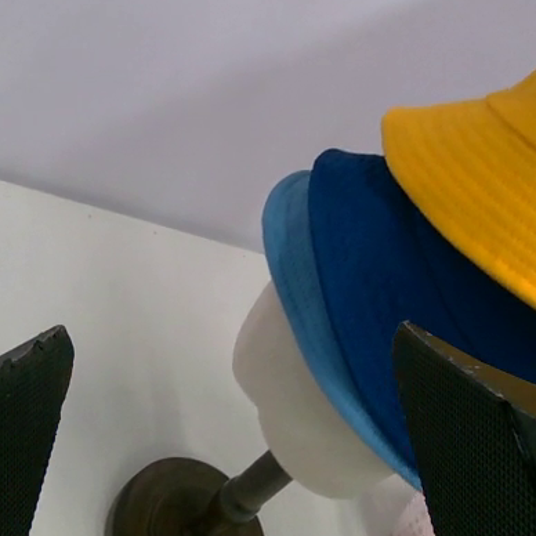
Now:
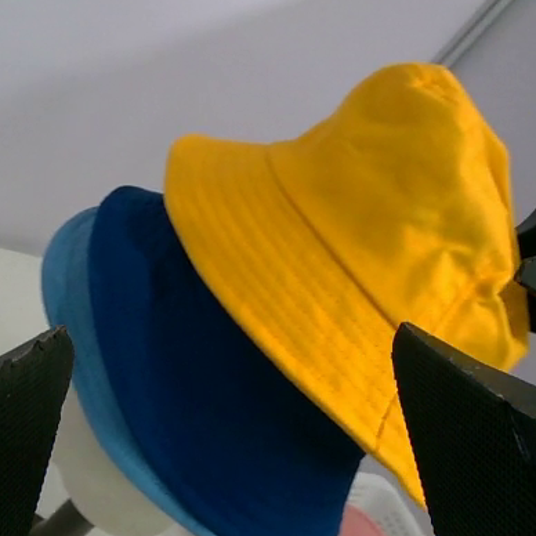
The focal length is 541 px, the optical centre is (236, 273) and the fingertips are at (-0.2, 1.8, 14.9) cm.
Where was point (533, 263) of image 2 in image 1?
out of view
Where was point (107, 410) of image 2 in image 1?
[326, 355]
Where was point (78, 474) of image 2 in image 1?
[283, 423]
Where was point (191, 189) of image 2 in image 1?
[414, 152]
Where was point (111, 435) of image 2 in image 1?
[330, 380]
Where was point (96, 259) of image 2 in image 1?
[315, 208]
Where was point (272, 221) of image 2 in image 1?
[511, 168]
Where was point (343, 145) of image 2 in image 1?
out of view
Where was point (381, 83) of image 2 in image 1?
out of view
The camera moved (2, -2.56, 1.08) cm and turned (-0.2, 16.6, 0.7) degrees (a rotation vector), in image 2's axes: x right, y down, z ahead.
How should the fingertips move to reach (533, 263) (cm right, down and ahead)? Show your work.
Same point in image 1: out of view, so can't triangulate
Depth ~ 26.6 cm
Right of the camera = (x - centre x) * depth / focal length = (533 - 236) * 26.6 / 541 = 14.6 cm
Down from the camera = (y - centre y) * depth / focal length = (263 - 273) * 26.6 / 541 = -0.5 cm
Offset = (right, down, depth) - fingertips = (14.6, -0.5, 26.6) - (-0.2, 1.8, 14.9) = (14.8, -2.3, 11.7) cm
Would closing now pinch that exact spot? no
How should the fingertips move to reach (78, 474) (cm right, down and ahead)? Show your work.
Same point in image 1: (283, 423)
Lens distortion: small
Corrected for the turn = (283, 423) rotated by (0.2, -16.6, -0.7) degrees = (127, 424)
Parallax in y = 424 - 474 = -50 px
Pixels from centre = 424 - 273 = 151 px
Depth = (focal length * move down - pixels from centre * move ahead) / parallax = (541 * (-2.56) - 151 * 1.08) / (-50) = (-1384.96 - 163.08) / (-50) = -1548.04 / (-50) = 31.0 cm
Right of the camera = (x - centre x) * depth / focal length = (78 - 236) * 31.0 / 541 = -9.1 cm
Down from the camera = (y - centre y) * depth / focal length = (474 - 273) * 31.0 / 541 = 11.5 cm
Offset = (right, down, depth) - fingertips = (-9.1, 11.5, 31.0) - (-0.2, 1.8, 14.9) = (-8.9, 9.7, 16.1) cm
Would closing now pinch that exact spot? no
